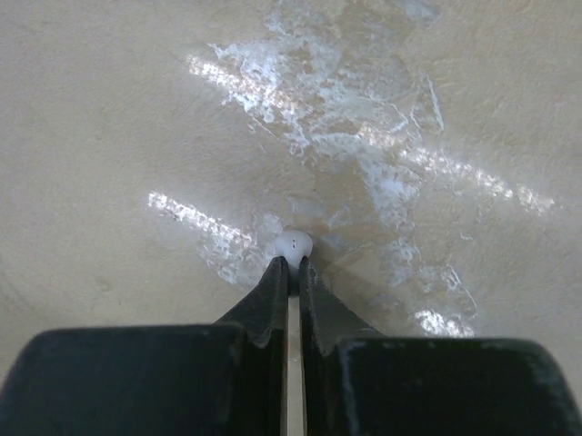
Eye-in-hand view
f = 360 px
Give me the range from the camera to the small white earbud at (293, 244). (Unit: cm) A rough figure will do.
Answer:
15
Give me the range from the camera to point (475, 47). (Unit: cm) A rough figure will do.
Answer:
14
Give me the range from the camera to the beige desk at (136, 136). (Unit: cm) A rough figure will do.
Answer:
17
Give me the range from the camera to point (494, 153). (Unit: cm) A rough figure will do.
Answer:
14
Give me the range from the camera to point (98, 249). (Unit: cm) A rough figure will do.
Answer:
18
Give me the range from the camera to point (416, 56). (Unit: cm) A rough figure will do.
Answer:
14
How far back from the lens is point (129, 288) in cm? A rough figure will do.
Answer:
18
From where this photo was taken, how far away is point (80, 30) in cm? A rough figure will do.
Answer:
16
